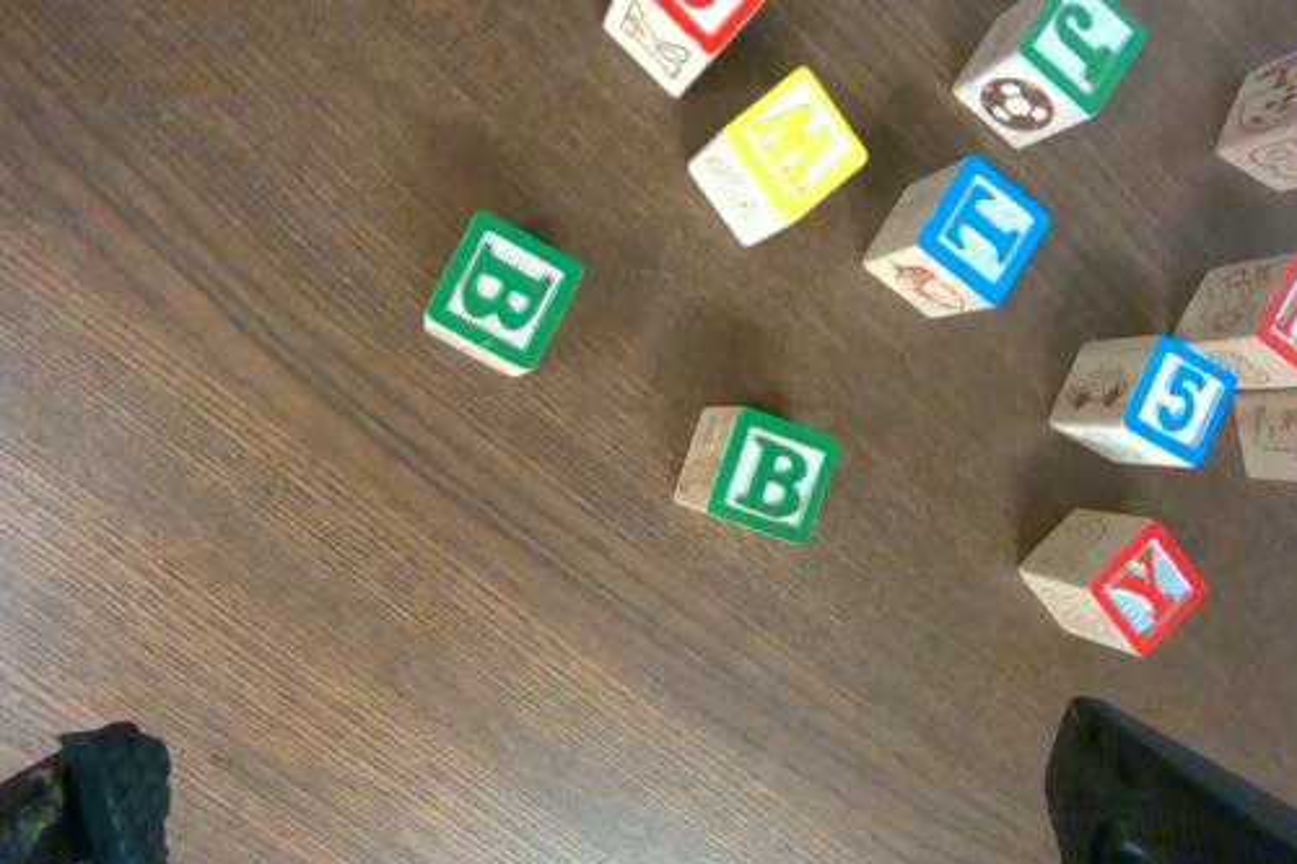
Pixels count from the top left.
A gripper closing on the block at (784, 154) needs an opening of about 4.0 centimetres.
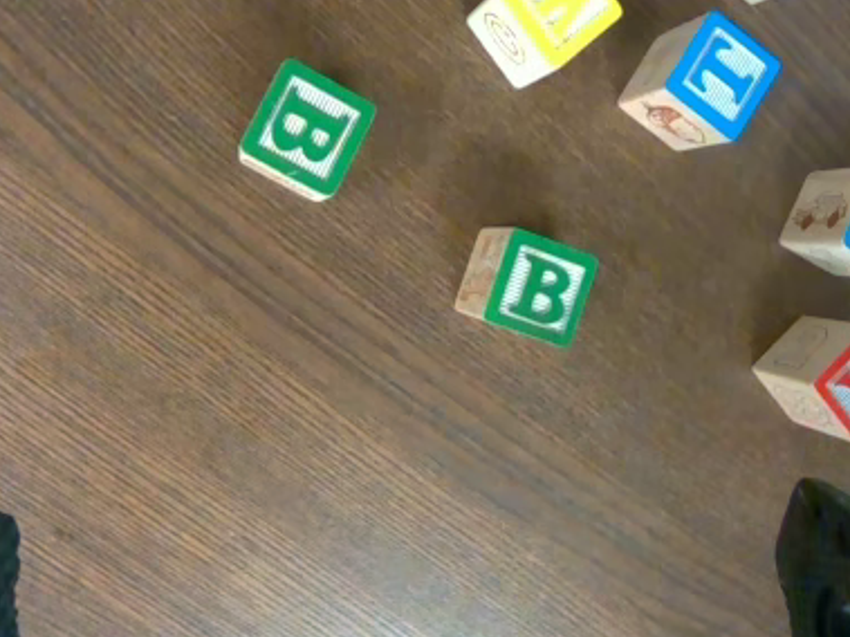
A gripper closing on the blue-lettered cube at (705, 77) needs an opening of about 4.0 centimetres.
